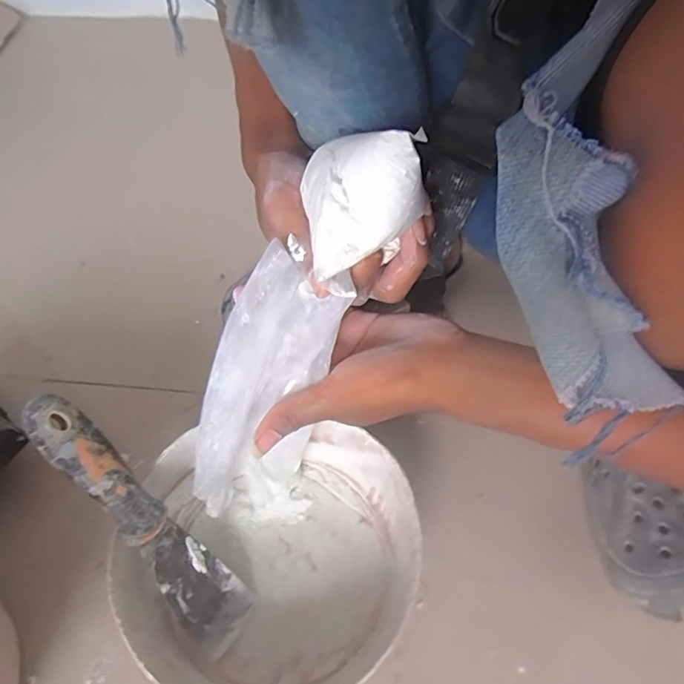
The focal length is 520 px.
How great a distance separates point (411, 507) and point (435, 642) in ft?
0.34

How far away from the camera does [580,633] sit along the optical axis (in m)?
0.36

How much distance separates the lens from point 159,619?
339mm

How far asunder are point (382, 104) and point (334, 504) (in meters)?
0.29

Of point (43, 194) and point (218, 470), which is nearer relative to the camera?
point (218, 470)

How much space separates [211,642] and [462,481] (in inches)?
8.56

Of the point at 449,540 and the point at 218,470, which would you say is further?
the point at 449,540

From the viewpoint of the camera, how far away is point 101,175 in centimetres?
76.1

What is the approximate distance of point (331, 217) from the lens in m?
0.27

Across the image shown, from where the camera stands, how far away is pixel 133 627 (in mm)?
315

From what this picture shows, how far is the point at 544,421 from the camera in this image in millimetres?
294

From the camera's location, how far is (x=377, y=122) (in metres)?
0.30

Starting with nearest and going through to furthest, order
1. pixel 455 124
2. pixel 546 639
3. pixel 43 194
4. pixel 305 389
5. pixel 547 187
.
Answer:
pixel 547 187, pixel 455 124, pixel 305 389, pixel 546 639, pixel 43 194

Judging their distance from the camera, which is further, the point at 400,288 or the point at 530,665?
the point at 530,665

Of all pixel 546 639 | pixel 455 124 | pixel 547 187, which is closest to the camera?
pixel 547 187

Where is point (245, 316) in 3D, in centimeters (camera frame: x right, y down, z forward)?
(-5.9, -1.6, 31.8)

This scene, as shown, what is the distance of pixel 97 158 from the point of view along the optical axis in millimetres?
761

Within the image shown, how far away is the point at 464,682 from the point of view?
35.0 centimetres

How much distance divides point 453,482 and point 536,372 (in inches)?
6.31

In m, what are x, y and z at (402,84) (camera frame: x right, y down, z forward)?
(0.032, -0.135, 0.271)

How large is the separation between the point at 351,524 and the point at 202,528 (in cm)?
11.7

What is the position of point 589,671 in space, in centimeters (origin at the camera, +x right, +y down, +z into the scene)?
(16.7, 22.2, 35.0)

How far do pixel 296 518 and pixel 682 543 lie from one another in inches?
10.62
